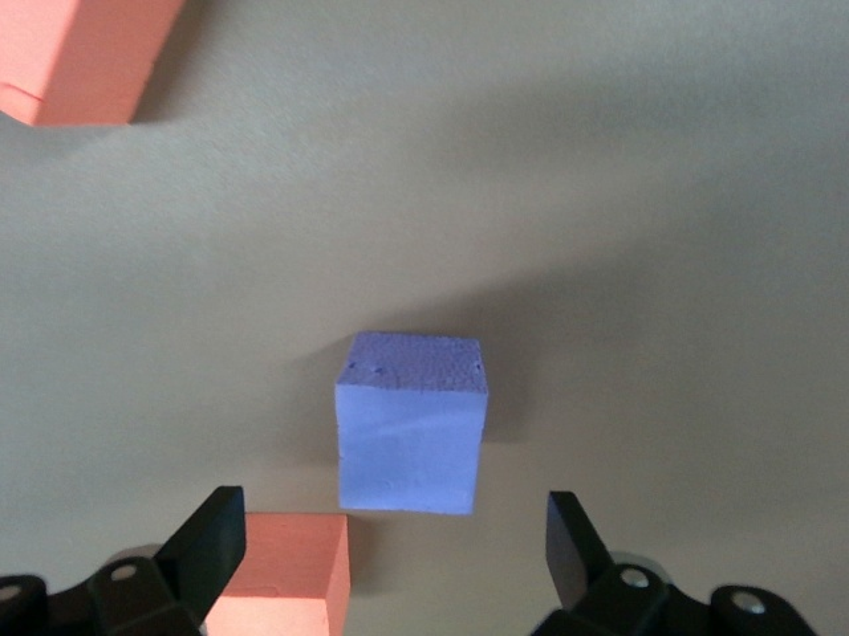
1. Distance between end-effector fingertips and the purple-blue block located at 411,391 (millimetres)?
54 millimetres
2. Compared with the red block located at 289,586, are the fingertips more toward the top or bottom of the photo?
Top
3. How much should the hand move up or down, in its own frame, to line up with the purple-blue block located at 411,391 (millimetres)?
Up 32 millimetres
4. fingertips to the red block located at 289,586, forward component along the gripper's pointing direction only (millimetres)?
84 millimetres
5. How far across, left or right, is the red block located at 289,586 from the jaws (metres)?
Left 0.059 metres
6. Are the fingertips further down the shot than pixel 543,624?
No
